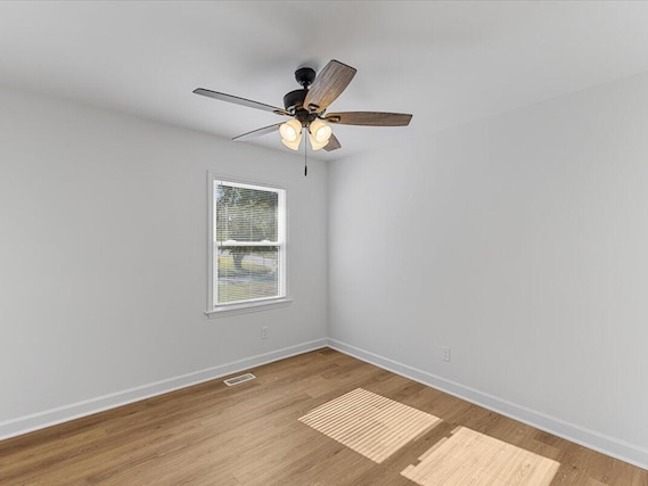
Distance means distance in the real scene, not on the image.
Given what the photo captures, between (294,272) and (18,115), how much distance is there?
2.82m

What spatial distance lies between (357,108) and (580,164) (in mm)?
1679

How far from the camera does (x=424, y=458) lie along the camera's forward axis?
225 centimetres

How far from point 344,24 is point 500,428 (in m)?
2.92

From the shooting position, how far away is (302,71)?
7.10 ft

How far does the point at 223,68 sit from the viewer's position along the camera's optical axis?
221 centimetres

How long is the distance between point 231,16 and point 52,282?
2.34 m

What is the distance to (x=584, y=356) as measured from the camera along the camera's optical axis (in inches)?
95.3

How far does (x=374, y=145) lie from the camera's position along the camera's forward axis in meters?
3.79

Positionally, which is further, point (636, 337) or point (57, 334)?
point (57, 334)

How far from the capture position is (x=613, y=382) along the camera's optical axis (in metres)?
2.30

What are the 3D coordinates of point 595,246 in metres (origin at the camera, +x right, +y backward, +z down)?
(1.87, -2.37, 0.02)

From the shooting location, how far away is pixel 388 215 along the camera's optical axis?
3.78 m

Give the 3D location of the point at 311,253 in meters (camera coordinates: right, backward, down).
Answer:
(-0.16, -4.38, 0.13)

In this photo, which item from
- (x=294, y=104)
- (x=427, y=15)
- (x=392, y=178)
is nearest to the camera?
(x=427, y=15)

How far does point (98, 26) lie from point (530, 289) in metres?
3.28

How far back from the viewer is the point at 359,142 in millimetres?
3716

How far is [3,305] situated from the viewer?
2.45 m

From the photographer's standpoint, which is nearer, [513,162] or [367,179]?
[513,162]

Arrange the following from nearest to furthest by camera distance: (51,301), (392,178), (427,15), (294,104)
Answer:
(427,15)
(294,104)
(51,301)
(392,178)

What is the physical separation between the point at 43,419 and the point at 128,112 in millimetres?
2485

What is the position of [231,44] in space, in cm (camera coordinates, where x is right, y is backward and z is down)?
(-52, -196, -112)
